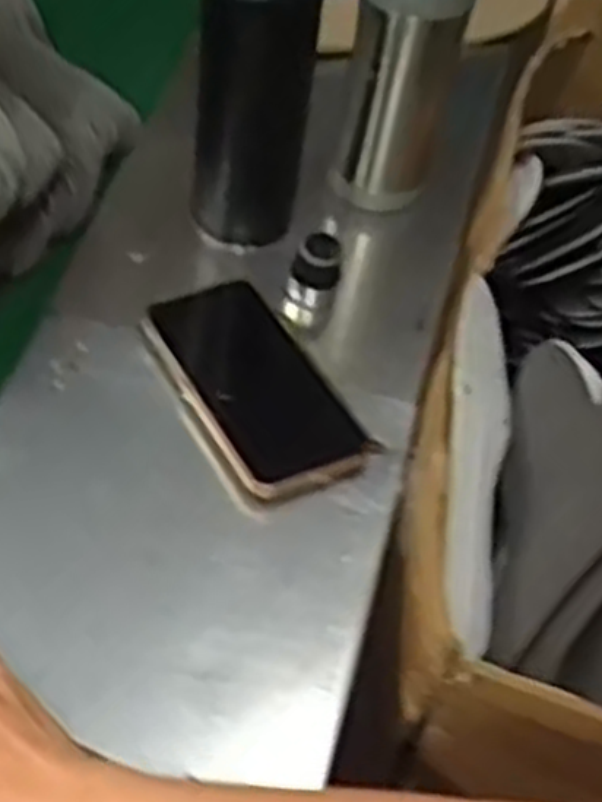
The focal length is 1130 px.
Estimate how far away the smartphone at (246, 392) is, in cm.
67.5
